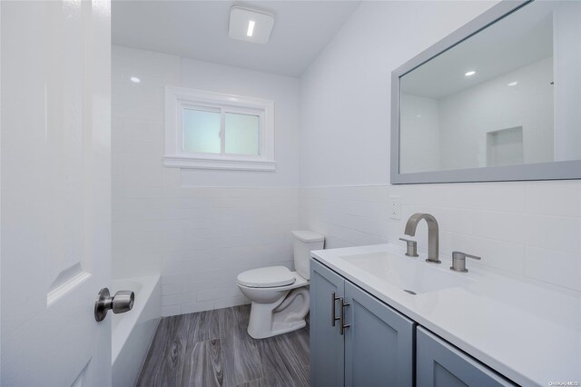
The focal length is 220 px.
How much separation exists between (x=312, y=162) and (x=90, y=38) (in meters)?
1.88

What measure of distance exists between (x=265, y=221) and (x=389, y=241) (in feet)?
4.53

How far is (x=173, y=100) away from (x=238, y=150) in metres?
0.74

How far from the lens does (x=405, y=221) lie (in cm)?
118

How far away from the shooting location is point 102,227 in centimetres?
53

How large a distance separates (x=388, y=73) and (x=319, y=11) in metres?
0.75

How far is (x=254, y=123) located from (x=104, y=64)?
200 centimetres

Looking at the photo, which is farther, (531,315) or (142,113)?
(142,113)

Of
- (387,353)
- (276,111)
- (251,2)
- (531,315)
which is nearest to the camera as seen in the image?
(531,315)

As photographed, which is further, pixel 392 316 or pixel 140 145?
pixel 140 145

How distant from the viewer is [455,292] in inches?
27.3

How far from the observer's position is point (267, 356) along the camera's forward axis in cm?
157

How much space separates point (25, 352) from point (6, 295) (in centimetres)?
9

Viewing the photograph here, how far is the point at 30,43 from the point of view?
31 centimetres

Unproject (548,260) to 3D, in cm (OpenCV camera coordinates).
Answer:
(80, 21, 69)

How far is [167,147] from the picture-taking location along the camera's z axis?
81.4 inches

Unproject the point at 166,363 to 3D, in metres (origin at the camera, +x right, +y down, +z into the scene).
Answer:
(-0.83, 1.14, 1.50)

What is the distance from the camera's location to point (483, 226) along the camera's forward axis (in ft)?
2.83

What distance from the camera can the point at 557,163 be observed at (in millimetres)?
667

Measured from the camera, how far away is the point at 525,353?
0.42m

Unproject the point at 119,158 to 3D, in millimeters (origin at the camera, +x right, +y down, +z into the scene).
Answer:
(-1487, -304, 1939)

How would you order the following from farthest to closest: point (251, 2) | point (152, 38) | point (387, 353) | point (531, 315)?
point (152, 38) > point (251, 2) > point (387, 353) > point (531, 315)

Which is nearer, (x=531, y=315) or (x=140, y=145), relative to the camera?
(x=531, y=315)
